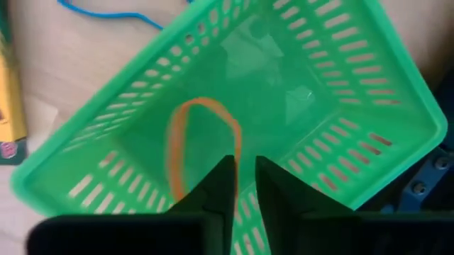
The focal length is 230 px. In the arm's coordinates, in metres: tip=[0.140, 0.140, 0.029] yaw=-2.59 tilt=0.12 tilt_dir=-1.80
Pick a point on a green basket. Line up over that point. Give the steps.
Green basket: pixel (284, 85)
Spot straight below the gripper: (236, 136)
Error right in the image ≈ 0.030 m
Error up in the image ≈ 0.033 m
Image right, in the arm's axes = (cos(yaw), sin(yaw)) = (cos(-2.59), sin(-2.59)) = (-0.852, -0.524)
Image up, in the arm's axes = (-sin(yaw), cos(yaw)) = (0.524, -0.852)
Move = error right × image right + error up × image up = 0.030 × (-0.852, -0.524) + 0.033 × (0.524, -0.852) = (-0.008, -0.044) m
Target = tip + move = (0.140, 0.140) + (-0.008, -0.044) = (0.132, 0.096) m
Distance to move = √((-0.008)² + (-0.044)²) = 0.045 m
Lined up to begin with (within 0.02 m)? 0.045 ≥ 0.02, so no
